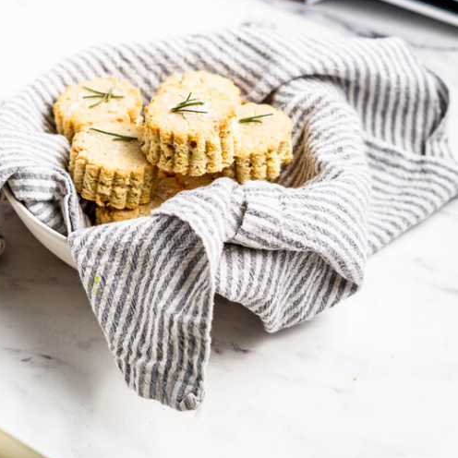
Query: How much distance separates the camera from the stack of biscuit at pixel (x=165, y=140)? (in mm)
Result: ~646 mm
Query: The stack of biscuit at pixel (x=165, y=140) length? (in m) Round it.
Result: ~0.10 m
